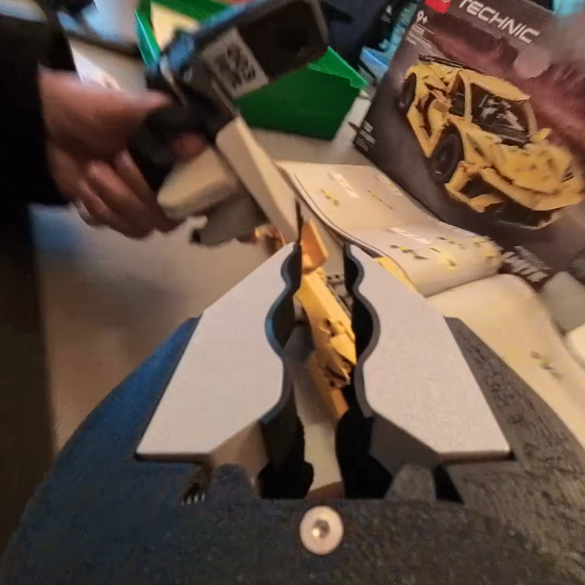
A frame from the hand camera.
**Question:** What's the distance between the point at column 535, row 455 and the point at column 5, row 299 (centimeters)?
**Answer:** 27

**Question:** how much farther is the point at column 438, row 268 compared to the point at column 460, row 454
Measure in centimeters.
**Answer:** 30

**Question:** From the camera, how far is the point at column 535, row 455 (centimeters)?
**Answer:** 6

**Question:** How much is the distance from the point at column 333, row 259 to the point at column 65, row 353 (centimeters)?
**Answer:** 24

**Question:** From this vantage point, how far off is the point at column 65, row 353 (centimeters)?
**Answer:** 23

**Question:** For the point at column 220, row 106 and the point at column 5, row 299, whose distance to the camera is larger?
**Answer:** point at column 5, row 299

